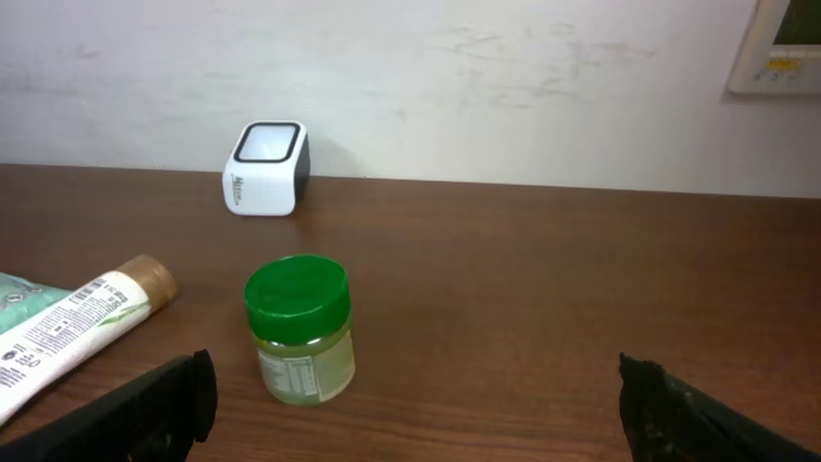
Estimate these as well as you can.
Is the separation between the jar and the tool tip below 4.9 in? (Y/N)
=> N
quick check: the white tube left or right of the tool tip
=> left
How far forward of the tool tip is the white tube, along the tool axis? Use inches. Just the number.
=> 6.4
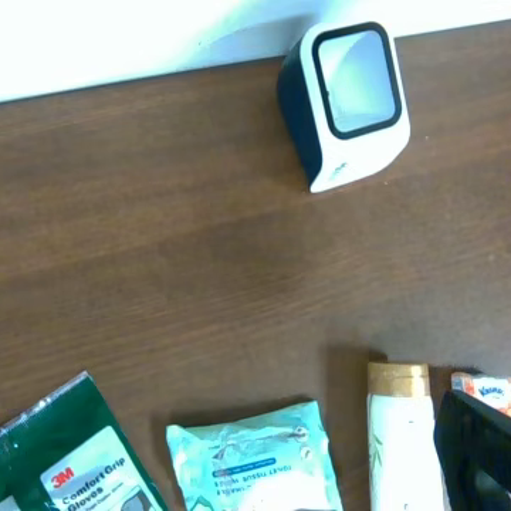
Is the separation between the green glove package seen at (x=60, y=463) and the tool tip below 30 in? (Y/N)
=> Y
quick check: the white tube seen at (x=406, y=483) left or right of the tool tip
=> right
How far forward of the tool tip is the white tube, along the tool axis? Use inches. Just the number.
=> 6.7
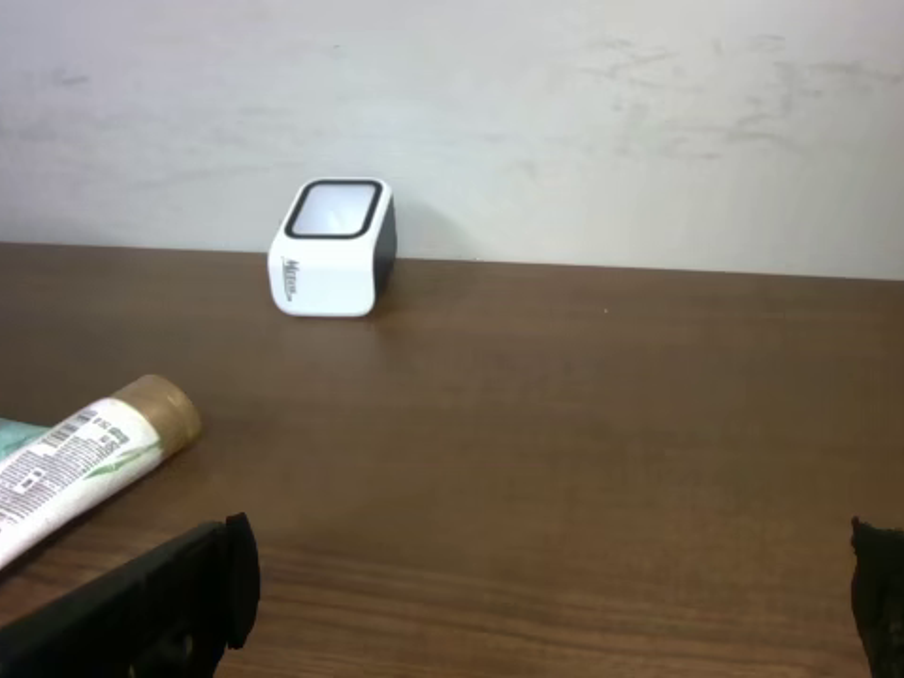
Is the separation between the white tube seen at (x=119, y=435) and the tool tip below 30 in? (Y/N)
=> Y
